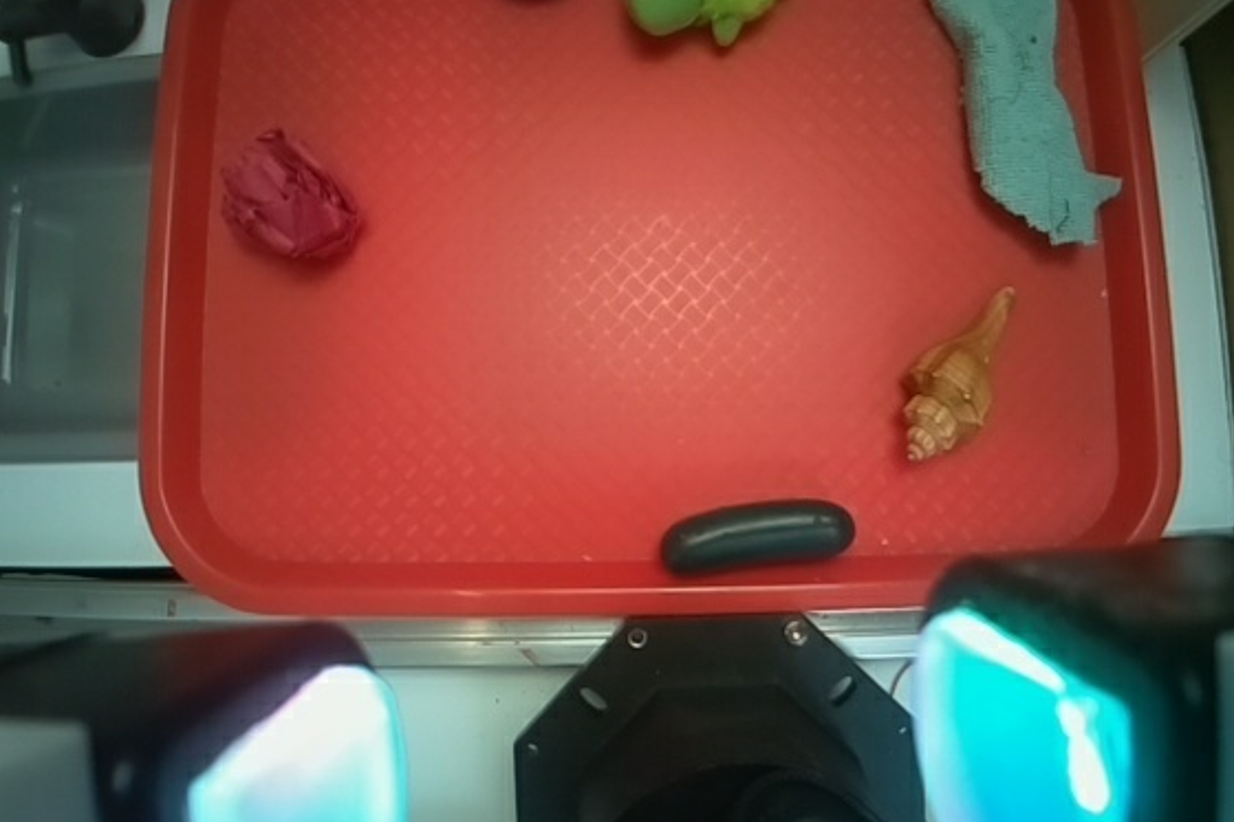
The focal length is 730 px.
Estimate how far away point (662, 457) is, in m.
0.284
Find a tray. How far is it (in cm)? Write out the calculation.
Location: (765, 358)
Opposite edges: (150, 245), (1160, 245)
Span in pixels = 1160 - 150 = 1010 px
Real span ≈ 39.9 cm
Distance from the camera = focal length · real span / span in pixels = 730 · 39.9 / 1010 = 28.8 cm
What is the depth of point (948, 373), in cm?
26.6
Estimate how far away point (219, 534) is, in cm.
27.8
